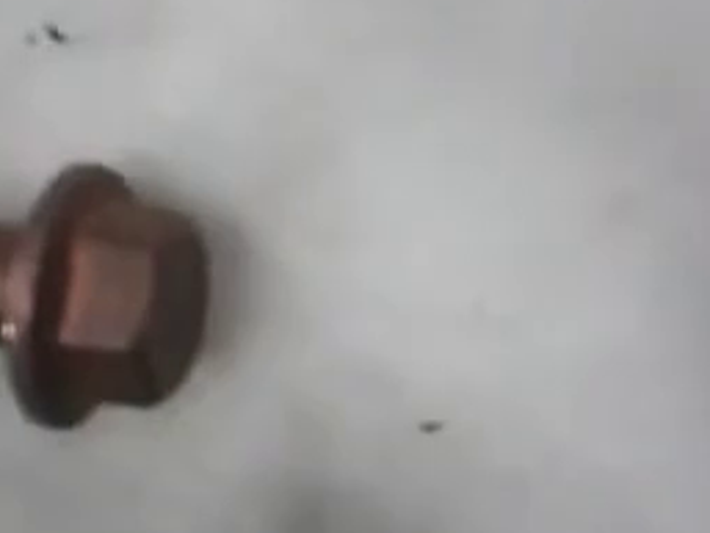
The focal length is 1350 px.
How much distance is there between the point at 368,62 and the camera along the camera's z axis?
103 millimetres

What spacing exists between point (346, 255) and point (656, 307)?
25 millimetres

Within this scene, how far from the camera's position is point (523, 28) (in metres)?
0.100

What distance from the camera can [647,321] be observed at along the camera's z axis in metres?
0.105

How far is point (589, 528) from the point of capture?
0.111 m

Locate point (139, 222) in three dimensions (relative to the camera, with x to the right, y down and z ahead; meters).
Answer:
(-0.016, -0.003, 0.099)

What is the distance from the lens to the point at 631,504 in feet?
0.359

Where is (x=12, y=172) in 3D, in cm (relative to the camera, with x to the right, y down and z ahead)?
(-2.7, -0.7, 10.9)

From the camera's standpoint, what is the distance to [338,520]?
4.48 inches

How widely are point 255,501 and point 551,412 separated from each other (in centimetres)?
2.6

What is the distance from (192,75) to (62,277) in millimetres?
19

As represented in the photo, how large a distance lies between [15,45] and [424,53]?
3.1cm

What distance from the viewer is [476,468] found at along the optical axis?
111mm

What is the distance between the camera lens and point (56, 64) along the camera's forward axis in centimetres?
10.6

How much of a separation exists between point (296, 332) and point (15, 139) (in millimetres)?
27

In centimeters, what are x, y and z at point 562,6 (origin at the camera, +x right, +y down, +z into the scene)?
(1.5, -1.9, 9.9)

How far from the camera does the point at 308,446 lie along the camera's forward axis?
0.368 ft
